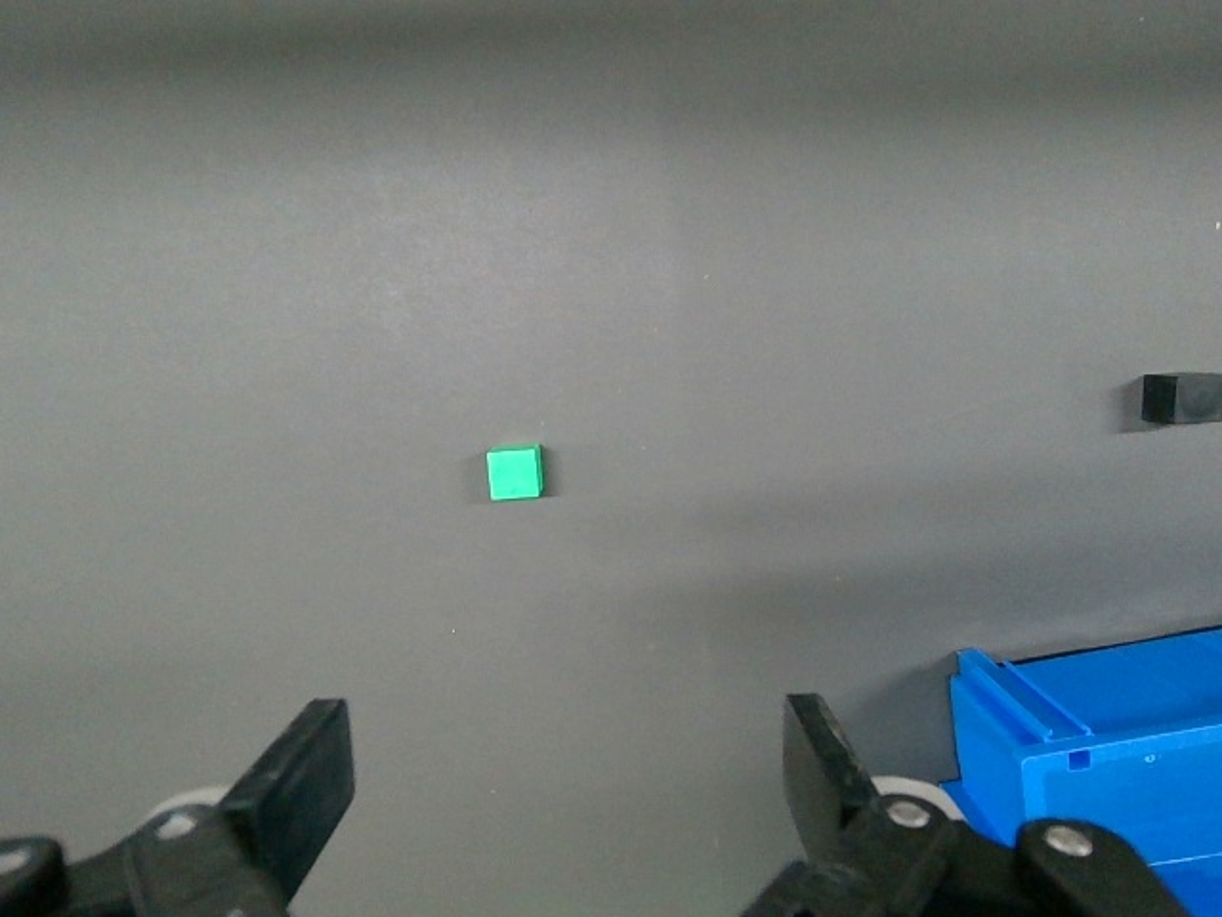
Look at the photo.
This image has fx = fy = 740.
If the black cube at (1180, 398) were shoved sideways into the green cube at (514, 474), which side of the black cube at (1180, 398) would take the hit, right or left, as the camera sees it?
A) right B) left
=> B
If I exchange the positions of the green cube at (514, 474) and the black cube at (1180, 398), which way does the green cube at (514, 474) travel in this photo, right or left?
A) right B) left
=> A
